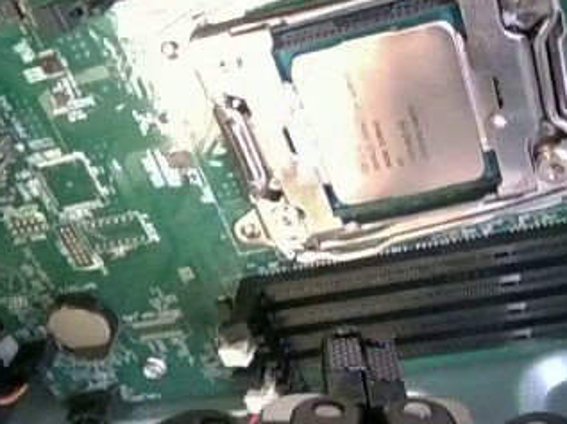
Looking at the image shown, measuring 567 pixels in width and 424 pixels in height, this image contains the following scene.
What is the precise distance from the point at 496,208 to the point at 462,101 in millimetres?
35

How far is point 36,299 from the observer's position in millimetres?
230

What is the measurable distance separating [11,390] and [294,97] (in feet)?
0.43

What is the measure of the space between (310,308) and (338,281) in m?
0.01

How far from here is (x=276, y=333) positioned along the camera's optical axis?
21.4cm

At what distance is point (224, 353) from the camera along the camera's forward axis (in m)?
0.20

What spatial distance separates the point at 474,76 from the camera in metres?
0.15

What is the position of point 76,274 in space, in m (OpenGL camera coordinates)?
(-0.064, -0.019, -0.221)

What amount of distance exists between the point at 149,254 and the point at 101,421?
7.4cm

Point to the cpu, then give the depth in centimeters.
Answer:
(403, 120), 16.3 centimeters

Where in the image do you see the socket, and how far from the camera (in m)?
(532, 76), 0.154 m

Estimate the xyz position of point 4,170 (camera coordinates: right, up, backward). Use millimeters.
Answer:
(-79, 12, -200)

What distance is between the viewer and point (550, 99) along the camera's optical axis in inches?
6.19

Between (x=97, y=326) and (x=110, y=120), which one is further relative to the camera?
(x=97, y=326)

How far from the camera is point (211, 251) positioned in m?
0.21

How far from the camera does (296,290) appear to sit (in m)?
0.20

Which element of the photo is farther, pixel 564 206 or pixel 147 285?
pixel 147 285

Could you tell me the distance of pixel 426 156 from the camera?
168 millimetres
